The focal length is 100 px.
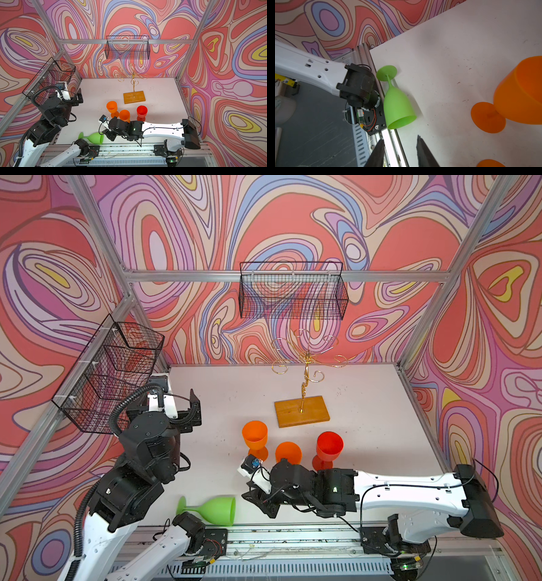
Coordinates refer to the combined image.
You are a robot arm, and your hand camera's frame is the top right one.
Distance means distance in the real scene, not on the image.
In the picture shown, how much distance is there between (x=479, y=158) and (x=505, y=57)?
1.019ft

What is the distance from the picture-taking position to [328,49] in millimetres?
452

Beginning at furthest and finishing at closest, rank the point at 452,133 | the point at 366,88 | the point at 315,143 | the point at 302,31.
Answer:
1. the point at 302,31
2. the point at 315,143
3. the point at 452,133
4. the point at 366,88

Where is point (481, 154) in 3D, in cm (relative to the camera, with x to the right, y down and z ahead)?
(17.1, 15.8, 25.2)

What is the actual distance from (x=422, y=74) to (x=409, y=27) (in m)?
0.332

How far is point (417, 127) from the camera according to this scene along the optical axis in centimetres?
29.6

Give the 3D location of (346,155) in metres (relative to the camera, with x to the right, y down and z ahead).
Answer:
(-0.183, 0.199, 0.280)

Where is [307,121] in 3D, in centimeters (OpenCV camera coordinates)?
(-37.9, 13.5, 34.5)

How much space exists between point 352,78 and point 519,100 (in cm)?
30.0

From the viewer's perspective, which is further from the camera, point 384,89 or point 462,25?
point 462,25

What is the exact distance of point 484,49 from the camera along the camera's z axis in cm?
39.3

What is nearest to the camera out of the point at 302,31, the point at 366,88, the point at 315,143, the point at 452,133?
the point at 366,88

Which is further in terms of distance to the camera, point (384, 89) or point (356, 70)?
point (384, 89)

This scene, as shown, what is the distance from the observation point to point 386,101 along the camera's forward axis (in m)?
0.273

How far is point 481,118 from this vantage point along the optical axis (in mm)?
286

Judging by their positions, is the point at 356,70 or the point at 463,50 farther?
the point at 463,50

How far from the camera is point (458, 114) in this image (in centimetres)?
30.1

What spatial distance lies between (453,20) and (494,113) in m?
0.400

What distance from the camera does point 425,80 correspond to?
0.367m

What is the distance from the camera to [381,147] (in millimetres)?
78

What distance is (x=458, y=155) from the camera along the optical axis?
25.6cm

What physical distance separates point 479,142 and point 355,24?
58.9 centimetres

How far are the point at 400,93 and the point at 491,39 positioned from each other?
39.4 cm
